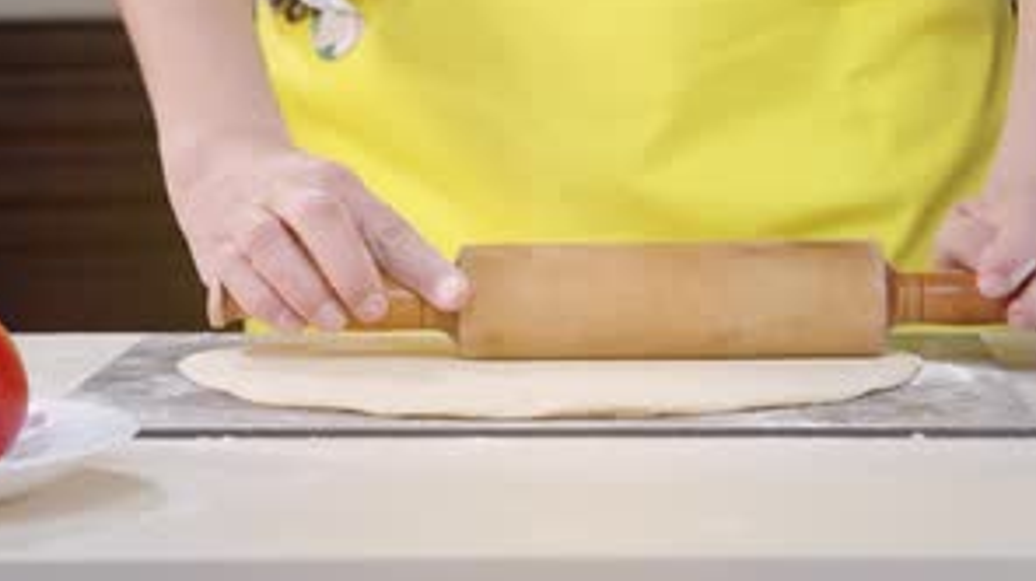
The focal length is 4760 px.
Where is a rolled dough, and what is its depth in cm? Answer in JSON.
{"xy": [523, 383], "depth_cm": 221.2}
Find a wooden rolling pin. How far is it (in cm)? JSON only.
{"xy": [684, 299], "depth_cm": 228.6}
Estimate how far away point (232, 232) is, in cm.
226.3
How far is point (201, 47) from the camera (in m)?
2.391
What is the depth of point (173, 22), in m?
2.400
